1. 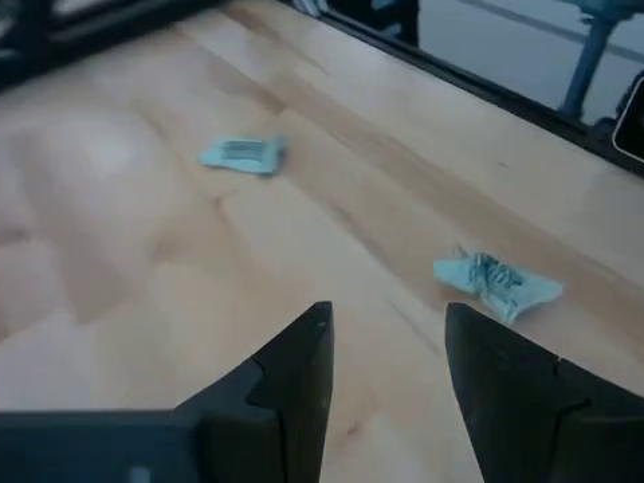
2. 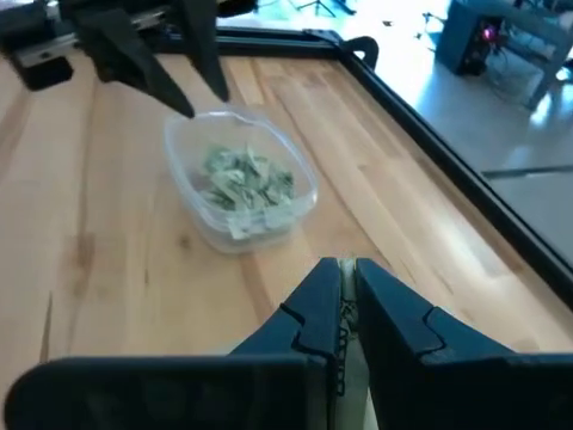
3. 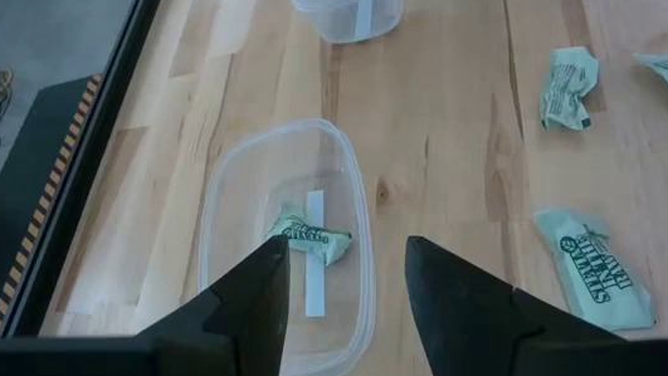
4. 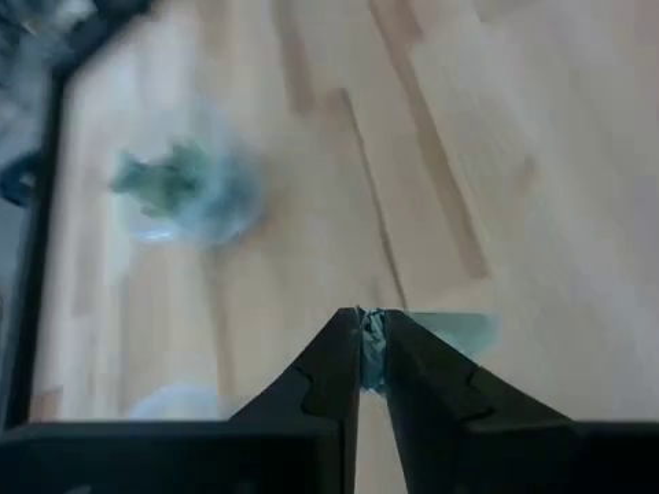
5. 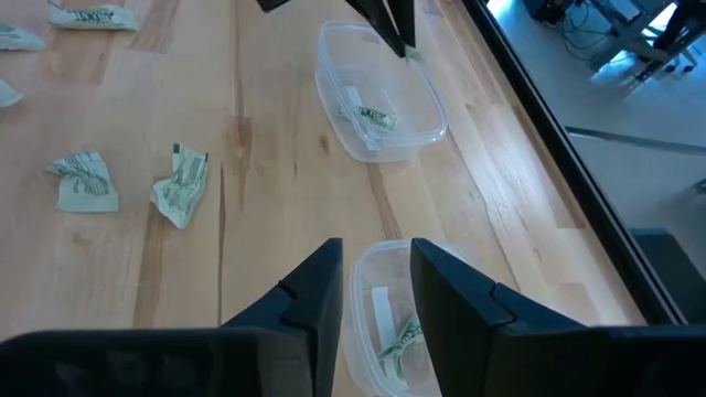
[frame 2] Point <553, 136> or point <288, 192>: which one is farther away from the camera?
point <553, 136>

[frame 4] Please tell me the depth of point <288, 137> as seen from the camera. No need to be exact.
0.31 m

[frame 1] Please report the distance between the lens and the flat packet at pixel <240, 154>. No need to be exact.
0.28 m

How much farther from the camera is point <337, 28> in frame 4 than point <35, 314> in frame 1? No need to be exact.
0.08 m

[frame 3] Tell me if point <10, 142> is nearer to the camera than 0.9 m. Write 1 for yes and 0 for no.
0

